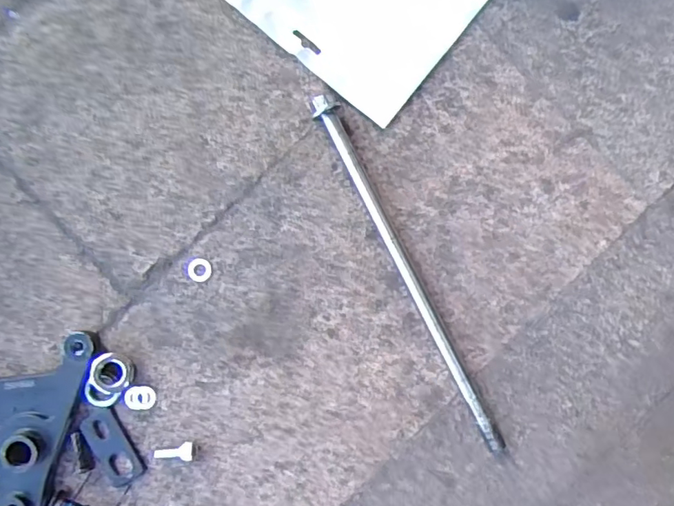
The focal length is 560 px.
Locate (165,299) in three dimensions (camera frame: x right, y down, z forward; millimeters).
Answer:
(-119, 32, 386)

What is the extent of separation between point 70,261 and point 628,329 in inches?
15.43

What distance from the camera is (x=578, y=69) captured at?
387 mm

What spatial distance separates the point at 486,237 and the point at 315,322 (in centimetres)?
13.4

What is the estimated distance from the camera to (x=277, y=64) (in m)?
0.385

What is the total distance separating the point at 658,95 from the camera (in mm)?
387

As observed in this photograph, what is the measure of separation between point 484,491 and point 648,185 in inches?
9.49

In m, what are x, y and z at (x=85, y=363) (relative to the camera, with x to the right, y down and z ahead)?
(-0.167, 0.073, 0.370)

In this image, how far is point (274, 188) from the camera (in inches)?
15.25

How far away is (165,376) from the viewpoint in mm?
388

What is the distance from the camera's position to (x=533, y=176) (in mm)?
388

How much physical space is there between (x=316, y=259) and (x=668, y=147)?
0.257 meters

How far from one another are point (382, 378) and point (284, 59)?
0.230m

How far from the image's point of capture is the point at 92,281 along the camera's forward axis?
388 millimetres

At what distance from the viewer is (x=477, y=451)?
0.386 metres

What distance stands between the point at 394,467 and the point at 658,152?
0.286m

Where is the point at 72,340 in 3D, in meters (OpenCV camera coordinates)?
(-0.177, 0.059, 0.373)

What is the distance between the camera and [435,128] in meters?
0.387
